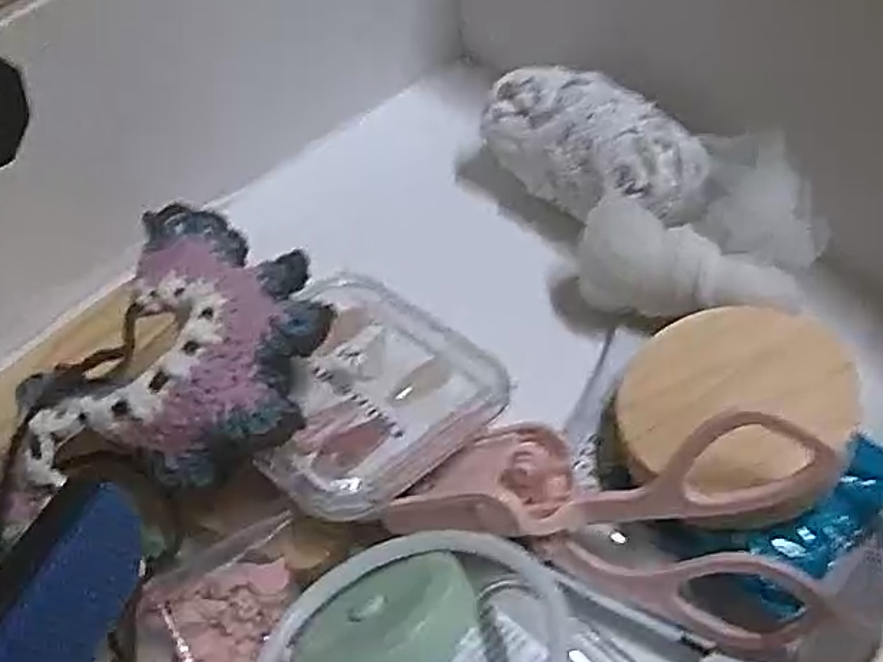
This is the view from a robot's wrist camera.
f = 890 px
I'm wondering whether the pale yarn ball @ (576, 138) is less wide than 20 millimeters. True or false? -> False.
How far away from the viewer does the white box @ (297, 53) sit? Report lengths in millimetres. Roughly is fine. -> 322
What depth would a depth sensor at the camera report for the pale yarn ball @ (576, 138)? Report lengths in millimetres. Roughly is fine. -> 295
